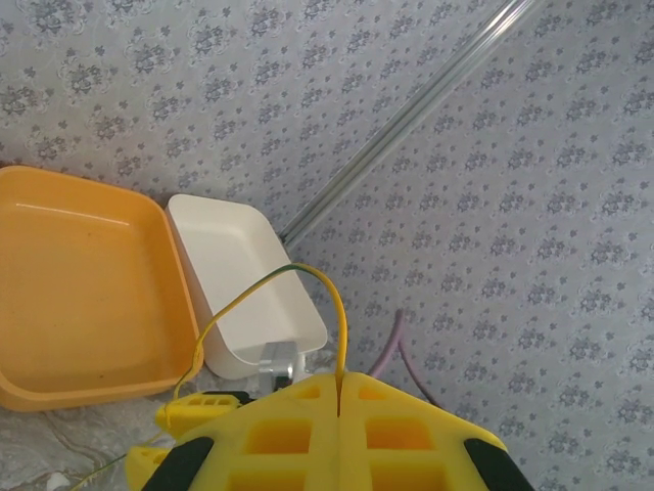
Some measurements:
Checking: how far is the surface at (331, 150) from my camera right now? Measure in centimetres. Roughly 91.9 centimetres from the viewpoint.
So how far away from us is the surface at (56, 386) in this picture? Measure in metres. I'd estimate 0.485 metres.
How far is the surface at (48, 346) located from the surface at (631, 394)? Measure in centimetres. Roughly 87.9 centimetres.
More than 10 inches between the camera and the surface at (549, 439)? yes
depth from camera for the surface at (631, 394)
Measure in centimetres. About 65.8 centimetres from the camera.
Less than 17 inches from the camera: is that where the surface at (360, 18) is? no
